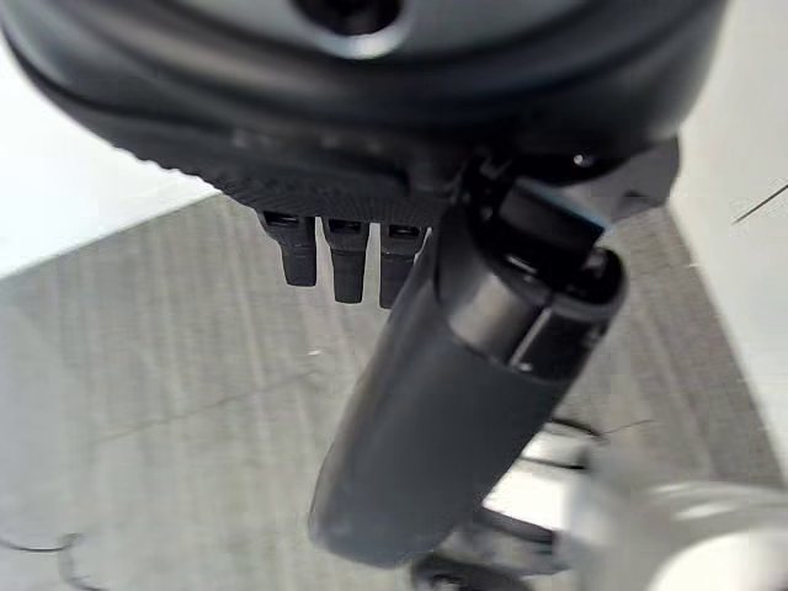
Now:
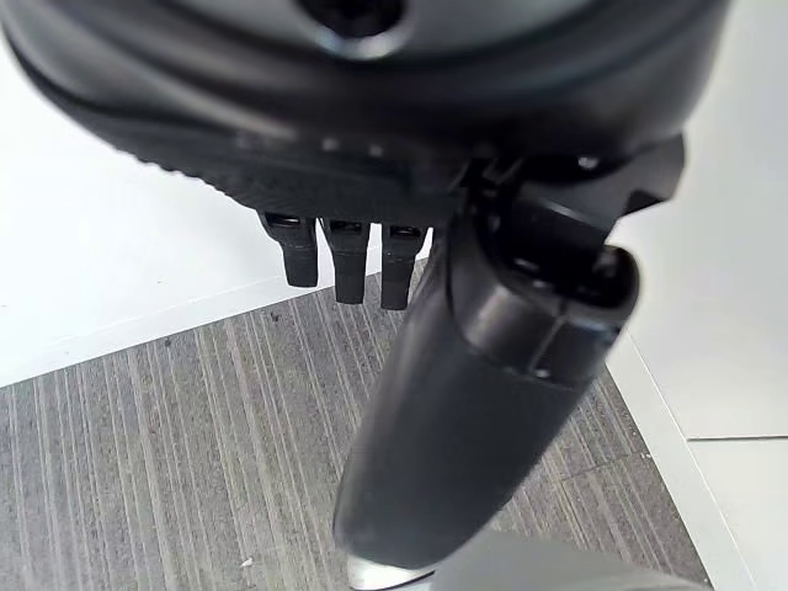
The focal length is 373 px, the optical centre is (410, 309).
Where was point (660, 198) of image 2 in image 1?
on the gripper
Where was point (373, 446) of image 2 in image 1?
on the gripper
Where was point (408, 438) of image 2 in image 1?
on the gripper
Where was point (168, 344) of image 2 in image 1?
hidden
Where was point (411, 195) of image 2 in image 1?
on the gripper
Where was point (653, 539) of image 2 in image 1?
[705, 335]
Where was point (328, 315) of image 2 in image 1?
hidden
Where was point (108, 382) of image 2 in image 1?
[216, 216]
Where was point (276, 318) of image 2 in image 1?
hidden
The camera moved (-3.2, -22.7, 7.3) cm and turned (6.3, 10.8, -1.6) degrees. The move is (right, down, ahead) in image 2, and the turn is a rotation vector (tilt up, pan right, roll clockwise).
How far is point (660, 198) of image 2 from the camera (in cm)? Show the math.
Match in image 1: it moves with the camera, so can't triangulate
Depth by eye ≈ 5.6 cm
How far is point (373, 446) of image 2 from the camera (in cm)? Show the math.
Match in image 1: it moves with the camera, so can't triangulate
Depth by eye ≈ 7.4 cm
